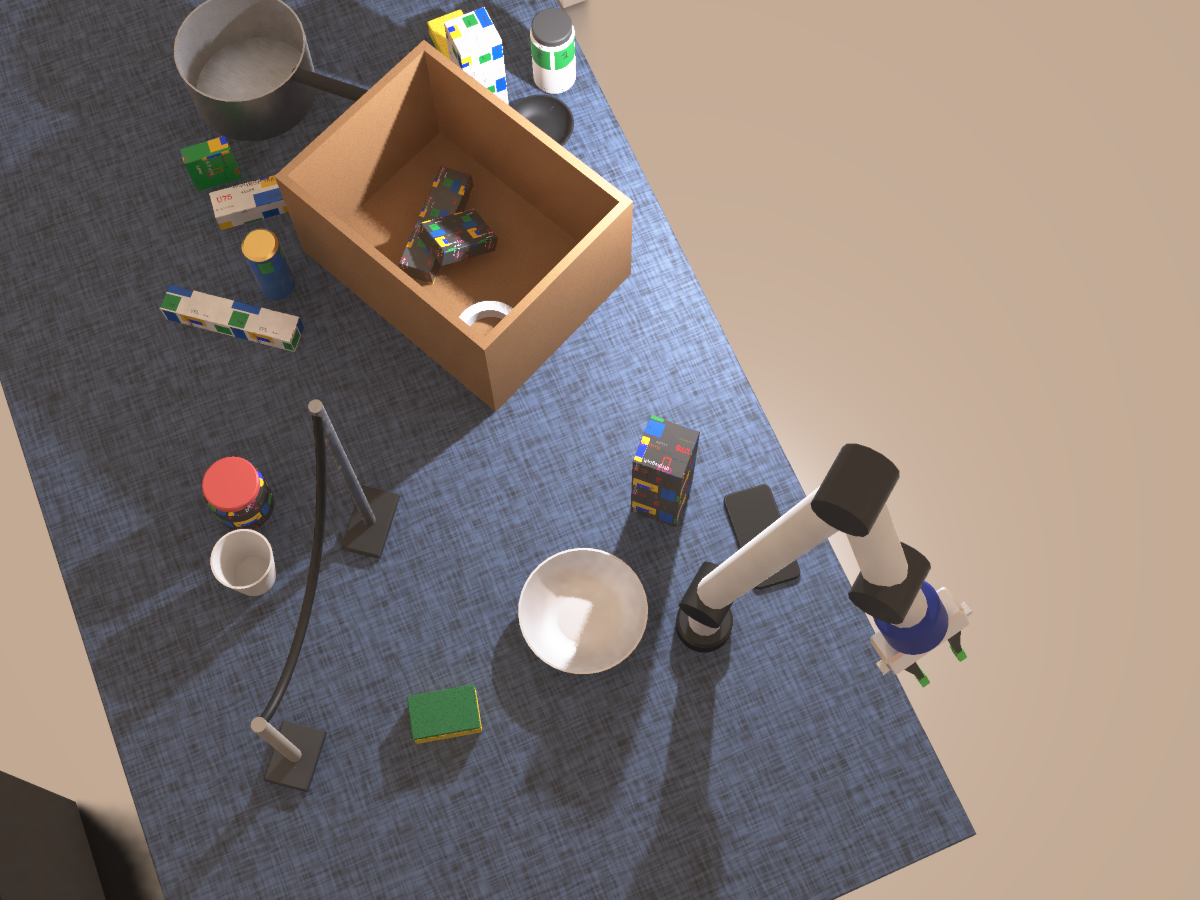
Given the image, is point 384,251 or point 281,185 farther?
point 384,251

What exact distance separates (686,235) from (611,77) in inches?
17.44

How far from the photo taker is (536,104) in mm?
2411

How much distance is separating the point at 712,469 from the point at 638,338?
0.763 feet

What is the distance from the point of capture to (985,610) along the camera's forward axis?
309.3 cm

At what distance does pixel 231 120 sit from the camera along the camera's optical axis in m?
2.352

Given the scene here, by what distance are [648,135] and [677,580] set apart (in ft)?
5.268

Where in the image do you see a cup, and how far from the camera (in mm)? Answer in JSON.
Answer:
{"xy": [244, 562], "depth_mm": 2163}

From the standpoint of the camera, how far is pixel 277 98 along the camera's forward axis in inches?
91.58

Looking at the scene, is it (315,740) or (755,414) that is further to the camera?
(755,414)

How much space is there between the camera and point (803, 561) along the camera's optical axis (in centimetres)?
216.2

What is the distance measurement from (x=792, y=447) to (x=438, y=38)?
121.6 cm

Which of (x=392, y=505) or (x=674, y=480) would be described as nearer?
(x=674, y=480)

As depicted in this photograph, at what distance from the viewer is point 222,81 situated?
8.010ft

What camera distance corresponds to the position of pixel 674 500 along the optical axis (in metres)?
2.075

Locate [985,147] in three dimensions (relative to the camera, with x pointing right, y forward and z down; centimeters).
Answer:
(87.2, 346.9, -68.4)

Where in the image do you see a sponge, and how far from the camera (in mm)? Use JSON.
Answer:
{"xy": [444, 714], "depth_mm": 2053}

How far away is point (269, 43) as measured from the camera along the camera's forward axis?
2466mm

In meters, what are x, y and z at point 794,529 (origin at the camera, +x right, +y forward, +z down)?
(0.195, 1.535, 0.080)
